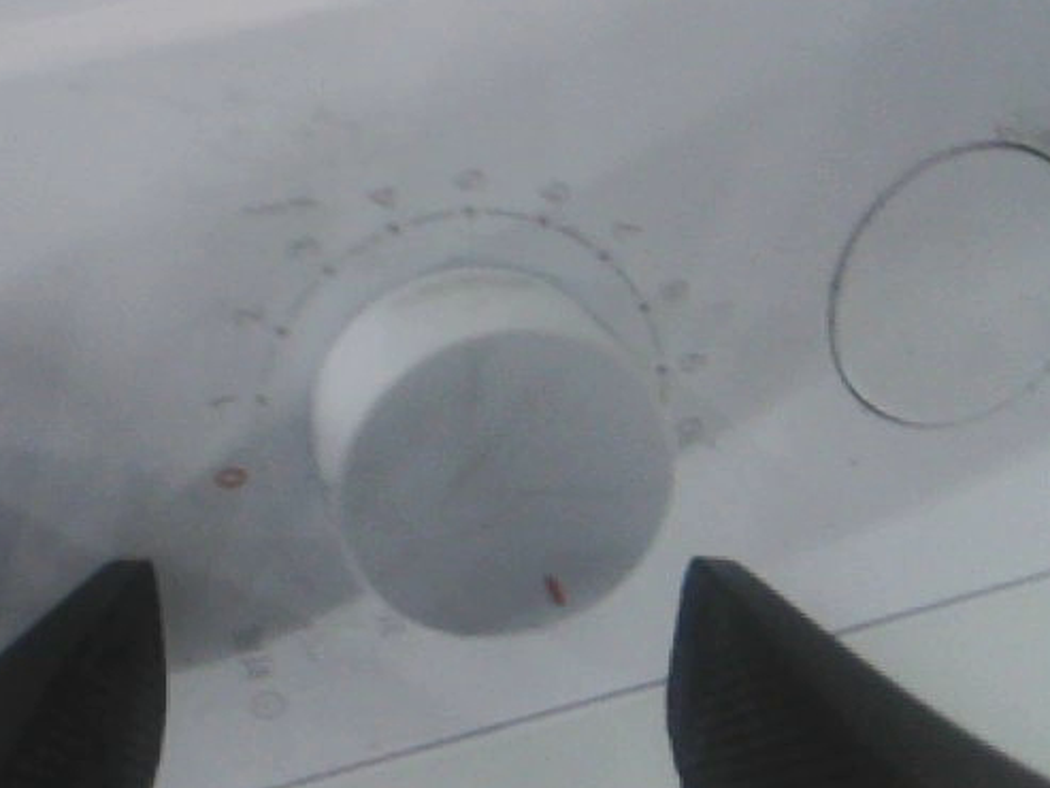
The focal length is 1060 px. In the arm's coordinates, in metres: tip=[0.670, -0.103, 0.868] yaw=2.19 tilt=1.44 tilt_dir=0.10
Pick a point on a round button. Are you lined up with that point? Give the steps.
Round button: at (963, 284)
Where the gripper would land if lowered straight down: (501, 614)
Offset right in the image ≈ -0.024 m (measured in the arm's xy plane; from this camera angle, the point appears right of the landing spot)
Offset up in the image ≈ 0.000 m
Image right, in the arm's axes = (cos(yaw), sin(yaw)) = (cos(2.19), sin(2.19)) = (-0.580, 0.814)
Image up, in the arm's axes = (-sin(yaw), cos(yaw)) = (-0.814, -0.580)
Move = offset right × image right + offset up × image up = -0.024 × (-0.580, 0.814) + 0.000 × (-0.814, -0.580) = (0.014, -0.020) m
New position = tip + move = (0.670, -0.103) + (0.014, -0.020) = (0.684, -0.123) m
Distance to move = √(0.014² + (-0.020)²) = 0.024 m
Lined up (within 0.02 m)? 0.024 ≥ 0.02, so no
